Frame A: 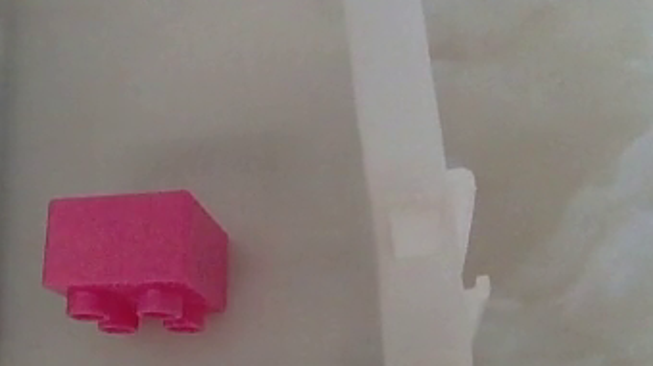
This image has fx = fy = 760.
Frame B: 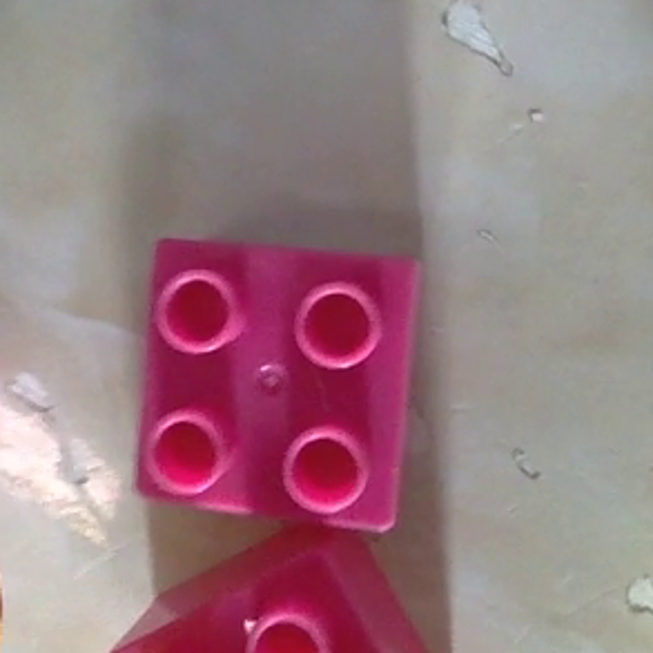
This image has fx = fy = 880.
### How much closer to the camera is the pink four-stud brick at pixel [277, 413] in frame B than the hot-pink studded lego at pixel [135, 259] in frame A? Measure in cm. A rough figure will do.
5 cm

